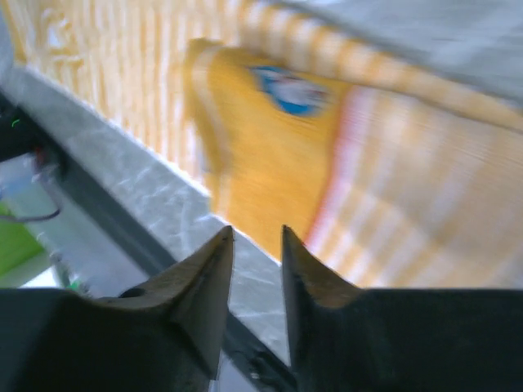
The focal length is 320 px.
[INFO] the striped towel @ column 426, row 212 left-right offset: 4 in right
